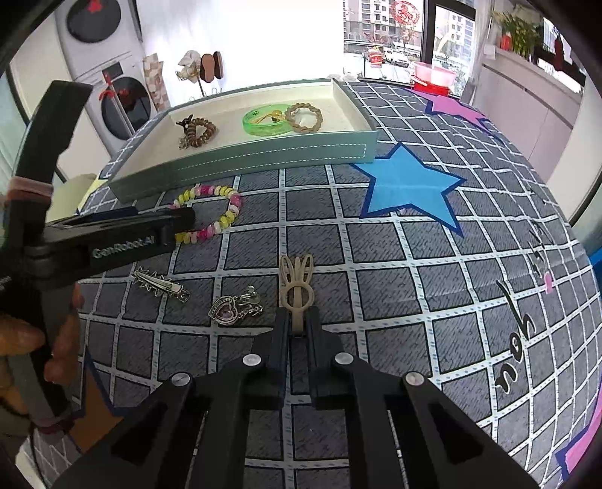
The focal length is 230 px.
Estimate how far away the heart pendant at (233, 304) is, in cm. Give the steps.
Physical size ≈ 1.6 cm
Edges: (230, 295), (239, 320)
Apparent size = √((239 - 230)² + (320 - 295)²) = 27 px
Depth = focal length × physical size / apparent size = 230 × 1.6 / 27 = 13.6 cm
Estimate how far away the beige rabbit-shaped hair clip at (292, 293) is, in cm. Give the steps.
Physical size ≈ 2.1 cm
Edges: (278, 294), (314, 293)
Apparent size = √((314 - 278)² + (294 - 293)²) = 36 px
Depth = focal length × physical size / apparent size = 230 × 2.1 / 36 = 13.4 cm
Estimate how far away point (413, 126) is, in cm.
24.9
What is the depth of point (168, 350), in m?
0.124
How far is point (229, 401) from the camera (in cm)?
5.5
